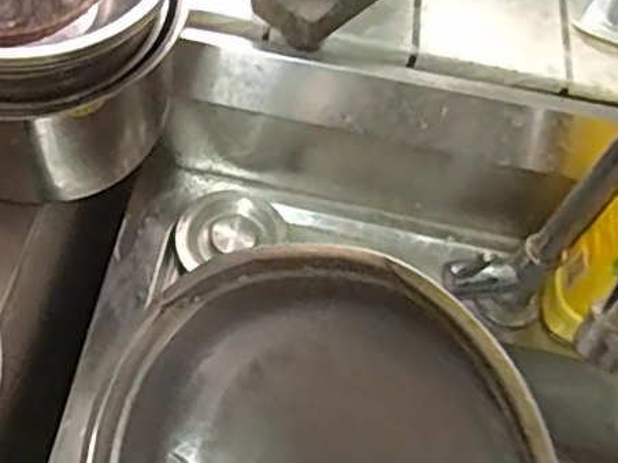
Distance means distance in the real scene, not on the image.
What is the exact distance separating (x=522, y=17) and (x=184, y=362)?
0.34 meters

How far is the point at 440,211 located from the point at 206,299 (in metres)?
0.27

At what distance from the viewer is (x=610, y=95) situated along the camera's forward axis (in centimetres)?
55.4

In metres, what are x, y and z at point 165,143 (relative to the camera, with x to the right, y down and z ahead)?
(-0.116, -0.070, 0.627)

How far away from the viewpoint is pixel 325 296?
0.41m

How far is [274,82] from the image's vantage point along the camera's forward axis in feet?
1.82

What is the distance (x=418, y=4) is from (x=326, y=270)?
0.26 m

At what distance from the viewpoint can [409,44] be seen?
1.793ft

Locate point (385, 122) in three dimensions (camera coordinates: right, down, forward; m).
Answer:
(0.049, -0.075, 0.562)

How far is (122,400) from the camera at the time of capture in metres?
0.42

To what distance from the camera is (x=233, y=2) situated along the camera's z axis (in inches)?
21.99

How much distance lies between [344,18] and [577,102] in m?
0.16

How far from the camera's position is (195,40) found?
543 mm

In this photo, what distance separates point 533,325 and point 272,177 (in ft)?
0.72

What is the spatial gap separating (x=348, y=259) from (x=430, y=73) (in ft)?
0.73

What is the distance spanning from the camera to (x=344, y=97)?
1.827ft

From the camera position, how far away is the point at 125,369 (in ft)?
1.37

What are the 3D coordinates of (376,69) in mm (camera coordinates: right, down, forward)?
(42, -110, 553)
